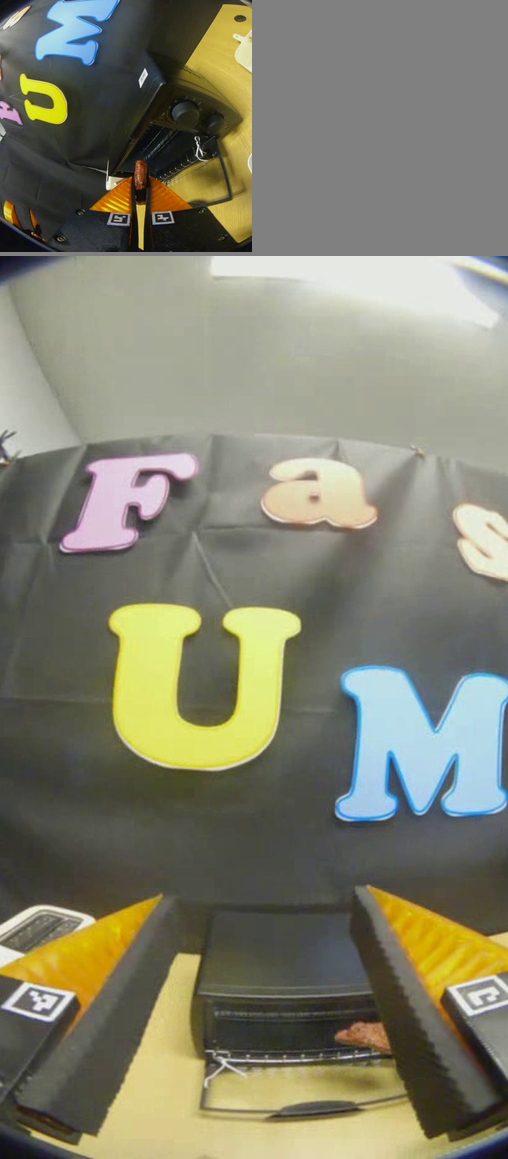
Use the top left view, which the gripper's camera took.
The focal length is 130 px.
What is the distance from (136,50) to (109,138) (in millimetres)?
521

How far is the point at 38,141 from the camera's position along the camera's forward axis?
0.745 m

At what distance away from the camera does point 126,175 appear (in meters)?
0.323

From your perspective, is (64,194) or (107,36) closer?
(107,36)

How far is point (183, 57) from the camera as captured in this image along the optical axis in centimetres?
33.6

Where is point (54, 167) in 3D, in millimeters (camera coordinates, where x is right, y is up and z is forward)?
(-596, -377, 876)

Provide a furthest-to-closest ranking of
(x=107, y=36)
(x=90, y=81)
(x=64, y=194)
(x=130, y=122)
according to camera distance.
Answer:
(x=64, y=194), (x=90, y=81), (x=107, y=36), (x=130, y=122)

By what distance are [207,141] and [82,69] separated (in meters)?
0.471

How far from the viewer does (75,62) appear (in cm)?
39.0

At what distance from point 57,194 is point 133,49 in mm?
1290

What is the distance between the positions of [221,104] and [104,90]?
425 mm

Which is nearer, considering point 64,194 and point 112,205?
point 112,205

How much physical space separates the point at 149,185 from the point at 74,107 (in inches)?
21.38

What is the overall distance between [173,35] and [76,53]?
0.338 m

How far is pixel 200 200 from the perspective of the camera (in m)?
0.203

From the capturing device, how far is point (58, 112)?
1.886 ft

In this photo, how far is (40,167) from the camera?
798 mm

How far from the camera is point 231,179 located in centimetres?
15.7

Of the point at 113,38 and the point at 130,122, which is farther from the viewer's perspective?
the point at 113,38

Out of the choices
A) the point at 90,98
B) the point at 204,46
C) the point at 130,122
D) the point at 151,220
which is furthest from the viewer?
the point at 90,98

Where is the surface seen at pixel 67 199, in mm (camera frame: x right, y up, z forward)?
(-540, -737, 861)

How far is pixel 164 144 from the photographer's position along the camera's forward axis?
15.41 inches

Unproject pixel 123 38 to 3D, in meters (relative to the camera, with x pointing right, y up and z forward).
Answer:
(-0.017, 0.315, 0.315)
